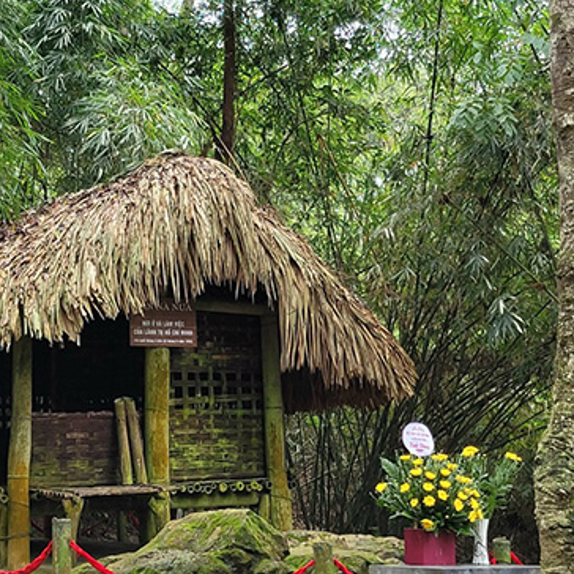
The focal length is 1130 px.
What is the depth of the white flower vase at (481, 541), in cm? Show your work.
Endpoints: (481, 518), (481, 565)
Real size ≈ 25.1 cm
Size in pixels = 565 - 518 = 47 px
Distance = focal length * real size / size in pixels = 1130 * 25.1 / 47 = 603.5 cm
